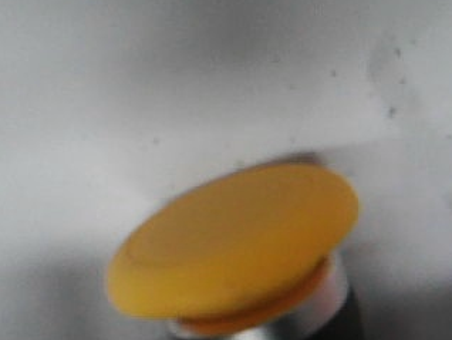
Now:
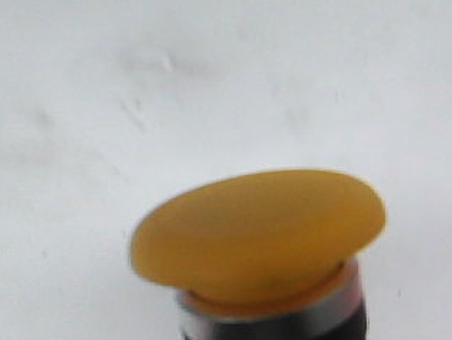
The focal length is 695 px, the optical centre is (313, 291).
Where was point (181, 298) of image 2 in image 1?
moved
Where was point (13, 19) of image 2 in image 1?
out of view
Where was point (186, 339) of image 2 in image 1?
on the gripper
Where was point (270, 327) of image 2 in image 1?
moved
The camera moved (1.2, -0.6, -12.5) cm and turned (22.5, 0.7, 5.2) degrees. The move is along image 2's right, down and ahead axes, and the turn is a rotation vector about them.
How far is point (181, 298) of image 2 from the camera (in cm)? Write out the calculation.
Match in image 1: it moved, so can't triangulate
Estimated depth ≈ 10.7 cm
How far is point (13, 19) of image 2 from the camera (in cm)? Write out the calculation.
Match in image 1: out of view, so can't triangulate
Estimated depth ≈ 22.8 cm
